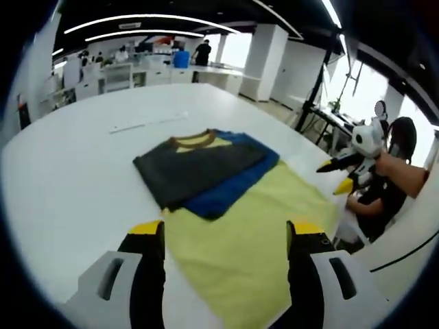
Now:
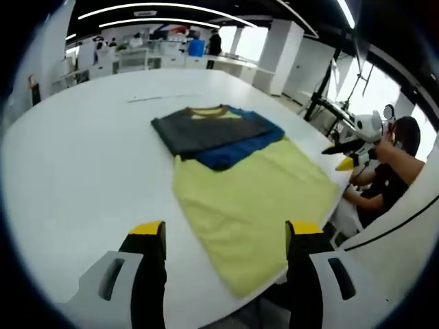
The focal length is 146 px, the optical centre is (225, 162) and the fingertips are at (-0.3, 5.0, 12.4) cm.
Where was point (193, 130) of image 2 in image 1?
[180, 171]
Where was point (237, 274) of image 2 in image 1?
[240, 320]
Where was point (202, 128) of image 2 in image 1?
[189, 166]
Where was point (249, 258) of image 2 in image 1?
[250, 306]
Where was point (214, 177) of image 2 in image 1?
[207, 227]
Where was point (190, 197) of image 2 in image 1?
[184, 256]
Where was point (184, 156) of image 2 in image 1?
[173, 206]
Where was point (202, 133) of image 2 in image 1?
[189, 174]
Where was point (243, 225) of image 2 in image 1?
[242, 277]
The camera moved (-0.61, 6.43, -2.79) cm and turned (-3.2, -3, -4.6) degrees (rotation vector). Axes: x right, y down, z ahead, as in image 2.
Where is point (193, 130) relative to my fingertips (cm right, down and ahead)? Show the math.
In image 1: (180, 171)
Lens distortion: small
Corrected for the turn = (180, 171) rotated by (3.2, 3, 4.6) degrees = (188, 159)
Shift in y = 159 - 130 = 29 px
Pixels from centre = 159 - 162 = -3 px
Depth = (focal length * move down - pixels from centre * move ahead) / shift = (146 * 6.43 - (-3) * (-2.79)) / 29 = (938.78 - 8.37) / 29 = 930.41 / 29 = 32.1 cm
Right of the camera ≈ -7.1 cm
Down from the camera ≈ -7.2 cm
From the fingertips = (right, down, depth) - fingertips = (-7.1, -7.2, 32.1) - (-0.3, 5.0, 12.4) = (-6.8, -12.2, 19.7) cm
Is that point where the fingertips would close? no
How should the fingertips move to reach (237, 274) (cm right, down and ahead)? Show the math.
In image 1: (240, 320)
Lens distortion: too large to triangulate
Estimated depth ≈ 14.0 cm
Right of the camera ≈ 1.6 cm
Down from the camera ≈ 13.9 cm
From the fingertips = (right, down, depth) - fingertips = (1.6, 13.9, 14.0) - (-0.3, 5.0, 12.4) = (1.9, 8.9, 1.6) cm
Is that point where the fingertips would close? no
